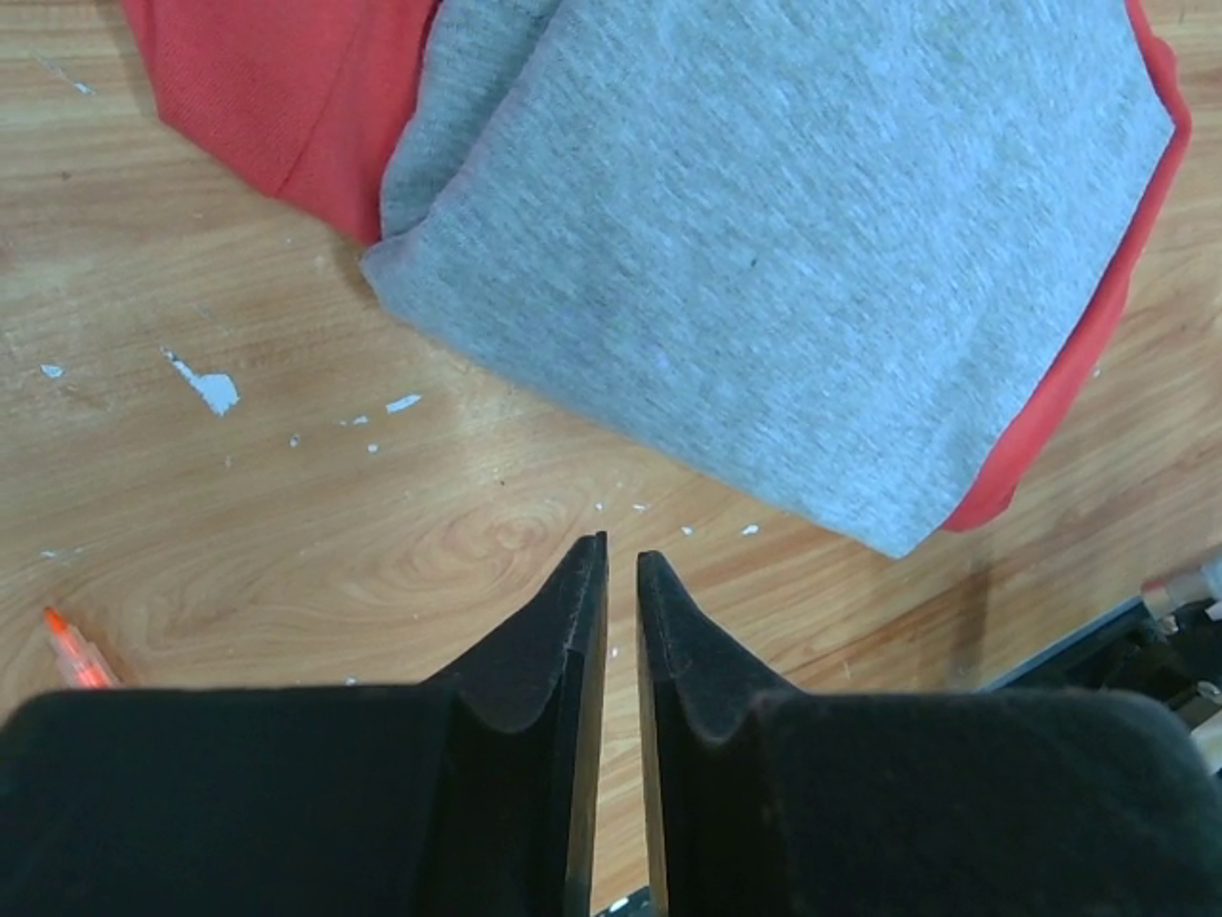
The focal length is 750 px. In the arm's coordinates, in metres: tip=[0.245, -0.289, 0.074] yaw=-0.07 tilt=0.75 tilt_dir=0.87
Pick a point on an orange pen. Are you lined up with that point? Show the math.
Orange pen: at (83, 667)
Spot straight below the gripper: (508, 470)
Error right in the picture ~ -0.101 m
Error up in the picture ~ -0.031 m
Picture right, in the arm's axes = (cos(yaw), sin(yaw)) = (cos(-0.07), sin(-0.07)) = (0.998, -0.070)
Picture up, in the arm's axes = (-sin(yaw), cos(yaw)) = (0.070, 0.998)
Move = error right * picture right + error up * picture up = -0.101 * (0.998, -0.070) + (-0.031) * (0.070, 0.998) = (-0.103, -0.024) m
Target = tip + move = (0.245, -0.289) + (-0.103, -0.024) = (0.142, -0.313) m
Distance to move = sqrt((-0.103)**2 + (-0.024)**2) = 0.106 m
Lined up (within 0.02 m)? 0.106 >= 0.02, so no
